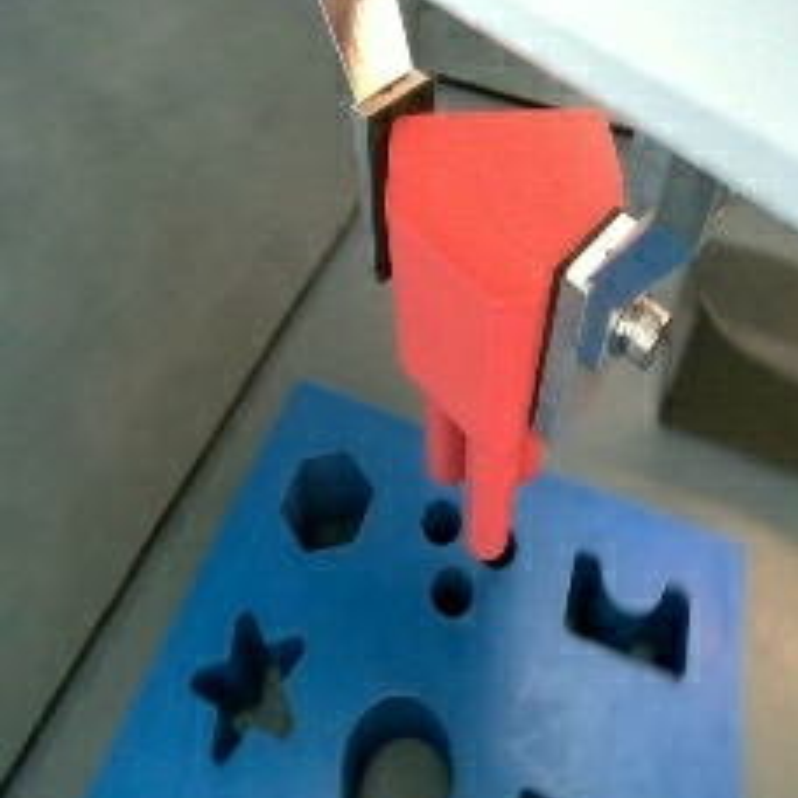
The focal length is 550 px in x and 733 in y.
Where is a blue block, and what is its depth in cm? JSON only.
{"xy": [586, 687], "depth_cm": 22.1}
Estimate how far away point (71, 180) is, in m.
0.257
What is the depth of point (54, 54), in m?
0.245
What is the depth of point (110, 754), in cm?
21.0
